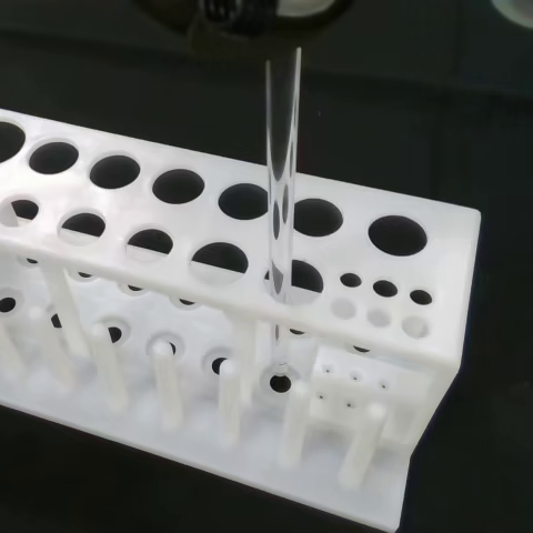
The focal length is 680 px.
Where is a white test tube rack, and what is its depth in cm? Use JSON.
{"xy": [448, 251], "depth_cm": 25.2}
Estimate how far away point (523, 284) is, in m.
0.348
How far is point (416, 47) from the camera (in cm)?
46.3
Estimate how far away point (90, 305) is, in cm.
34.8
